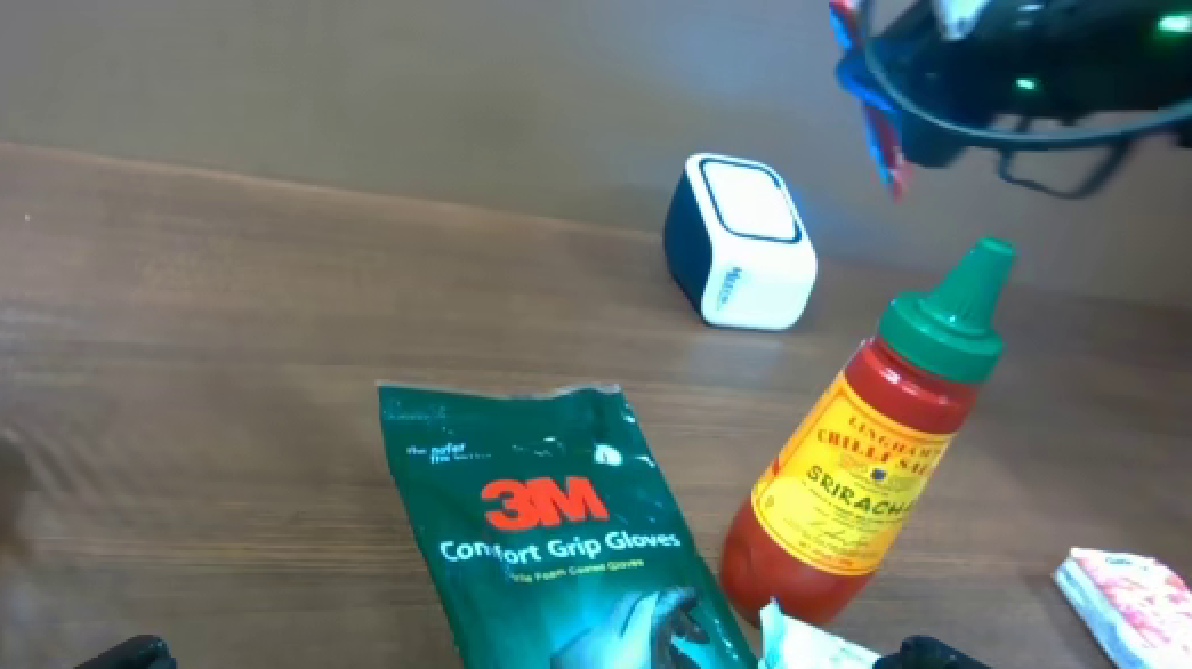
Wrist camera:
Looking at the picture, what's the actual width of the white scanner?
approximately 0.115m
